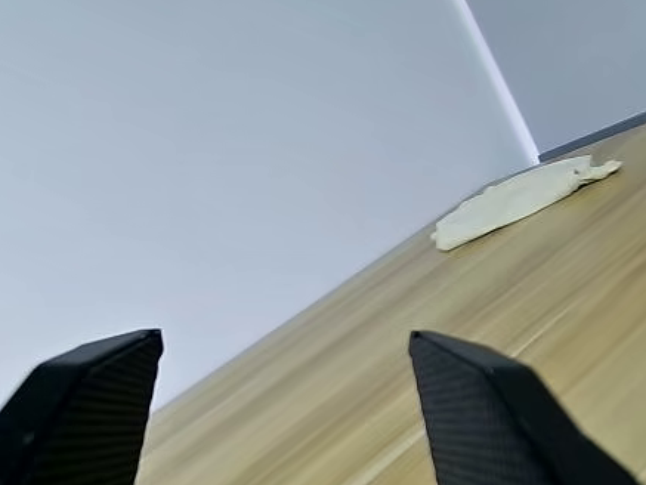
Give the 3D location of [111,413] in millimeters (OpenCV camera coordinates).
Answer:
(-36, 29, 71)

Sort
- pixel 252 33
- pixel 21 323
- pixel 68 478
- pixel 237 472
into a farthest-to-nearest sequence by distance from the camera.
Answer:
pixel 252 33
pixel 21 323
pixel 237 472
pixel 68 478

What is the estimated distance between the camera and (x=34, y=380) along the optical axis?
0.202ft

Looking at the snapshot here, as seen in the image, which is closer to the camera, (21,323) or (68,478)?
(68,478)

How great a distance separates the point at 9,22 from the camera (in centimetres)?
54.4

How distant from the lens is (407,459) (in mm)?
266

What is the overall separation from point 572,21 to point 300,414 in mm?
707

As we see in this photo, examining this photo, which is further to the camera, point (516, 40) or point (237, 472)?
point (516, 40)

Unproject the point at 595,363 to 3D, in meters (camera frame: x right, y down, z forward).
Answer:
(0.155, 0.070, 0.268)

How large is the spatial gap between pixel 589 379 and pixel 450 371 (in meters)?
0.22

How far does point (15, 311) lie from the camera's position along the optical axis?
1.685 ft

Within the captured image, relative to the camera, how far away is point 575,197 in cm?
58.8

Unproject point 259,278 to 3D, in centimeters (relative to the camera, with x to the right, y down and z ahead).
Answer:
(-9.4, 5.4, 64.9)

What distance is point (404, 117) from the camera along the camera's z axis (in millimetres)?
770

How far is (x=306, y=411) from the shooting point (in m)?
0.38

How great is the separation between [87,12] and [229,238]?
0.34 meters

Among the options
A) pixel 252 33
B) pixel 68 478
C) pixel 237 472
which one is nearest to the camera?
pixel 68 478

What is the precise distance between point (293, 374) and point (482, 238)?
31.3cm

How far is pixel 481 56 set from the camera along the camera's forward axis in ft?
2.77

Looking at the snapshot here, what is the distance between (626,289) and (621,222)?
130 millimetres

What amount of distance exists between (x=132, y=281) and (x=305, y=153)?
0.32m

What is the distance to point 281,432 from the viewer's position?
36.7 centimetres

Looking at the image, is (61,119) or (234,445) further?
(61,119)
